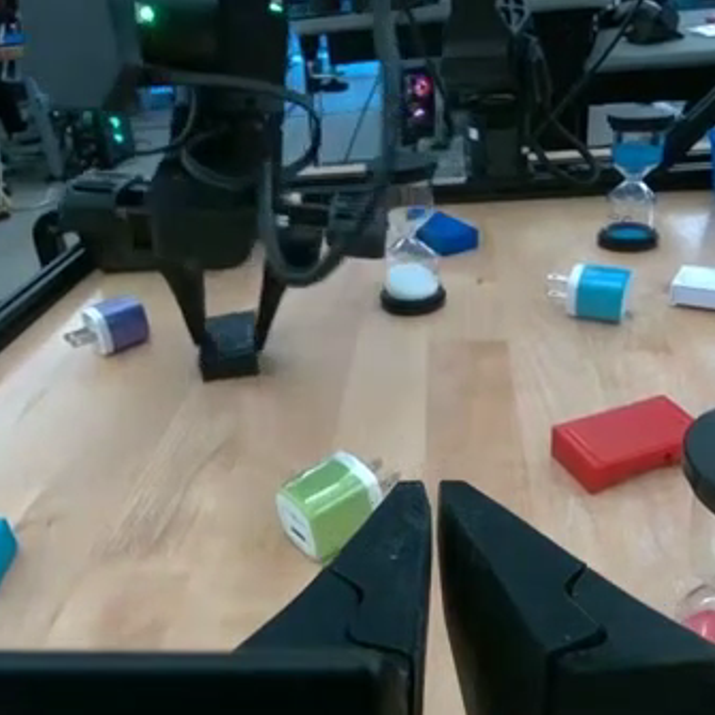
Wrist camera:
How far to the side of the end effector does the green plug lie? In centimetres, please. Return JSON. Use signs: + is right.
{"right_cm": -2.3}
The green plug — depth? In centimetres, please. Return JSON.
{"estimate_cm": 27.0}
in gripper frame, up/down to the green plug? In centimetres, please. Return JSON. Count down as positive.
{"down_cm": 8.1}
